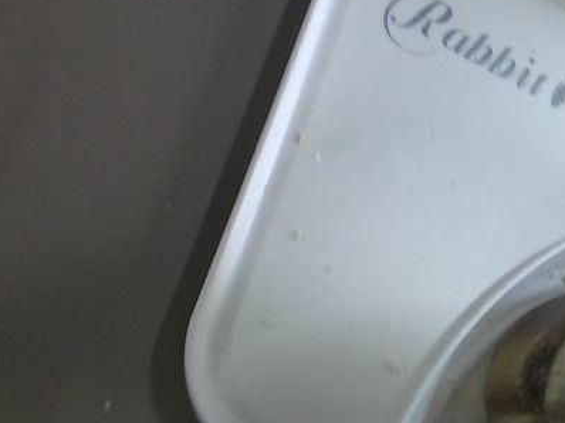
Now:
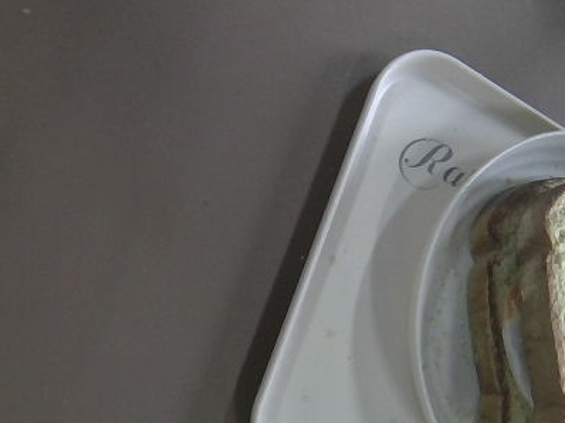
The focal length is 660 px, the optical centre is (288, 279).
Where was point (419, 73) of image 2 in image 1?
out of view
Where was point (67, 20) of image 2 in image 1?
out of view
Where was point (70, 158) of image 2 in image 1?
out of view
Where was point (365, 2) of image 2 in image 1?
out of view
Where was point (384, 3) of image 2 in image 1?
out of view
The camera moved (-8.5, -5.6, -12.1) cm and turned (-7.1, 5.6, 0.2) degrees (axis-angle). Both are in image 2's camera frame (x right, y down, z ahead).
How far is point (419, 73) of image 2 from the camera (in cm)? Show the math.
In image 1: out of view, so can't triangulate
Estimated depth ~ 34.6 cm
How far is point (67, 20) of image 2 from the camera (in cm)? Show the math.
In image 1: out of view, so can't triangulate
Estimated depth ~ 28.7 cm
